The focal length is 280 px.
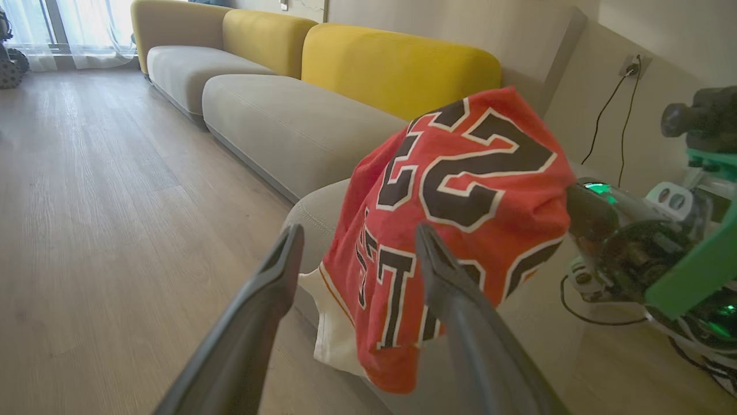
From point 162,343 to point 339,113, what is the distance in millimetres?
873

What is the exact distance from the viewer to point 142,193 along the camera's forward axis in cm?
106.0

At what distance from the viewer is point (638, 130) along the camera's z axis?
3.573 feet

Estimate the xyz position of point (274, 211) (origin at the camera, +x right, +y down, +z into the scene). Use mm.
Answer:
(-350, 47, 1086)

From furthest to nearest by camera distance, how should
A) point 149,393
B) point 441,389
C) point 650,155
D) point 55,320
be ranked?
point 650,155 → point 55,320 → point 149,393 → point 441,389

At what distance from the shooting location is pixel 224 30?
2.375 m

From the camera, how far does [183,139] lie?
1508 millimetres

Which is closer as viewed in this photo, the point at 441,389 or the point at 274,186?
the point at 441,389

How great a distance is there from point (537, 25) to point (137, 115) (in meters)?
2.222

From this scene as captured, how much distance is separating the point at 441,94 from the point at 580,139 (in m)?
0.667

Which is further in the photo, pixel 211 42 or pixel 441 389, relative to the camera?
pixel 211 42

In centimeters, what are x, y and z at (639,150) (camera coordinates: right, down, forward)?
(111.0, -19.6, 109.9)

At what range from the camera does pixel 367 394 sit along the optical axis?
585 millimetres

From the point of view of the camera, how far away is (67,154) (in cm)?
121.7

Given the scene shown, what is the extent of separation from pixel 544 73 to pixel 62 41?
3.918m

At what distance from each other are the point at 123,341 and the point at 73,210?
0.627m

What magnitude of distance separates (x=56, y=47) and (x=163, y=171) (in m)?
2.629

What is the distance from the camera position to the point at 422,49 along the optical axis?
1196mm

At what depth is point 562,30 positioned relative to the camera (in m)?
1.061

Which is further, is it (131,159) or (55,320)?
(131,159)

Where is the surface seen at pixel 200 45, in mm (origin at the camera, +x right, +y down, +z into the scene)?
(-1411, -1303, 2356)

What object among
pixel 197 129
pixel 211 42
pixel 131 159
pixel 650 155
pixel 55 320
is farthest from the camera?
pixel 211 42

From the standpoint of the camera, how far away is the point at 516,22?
3.840 feet
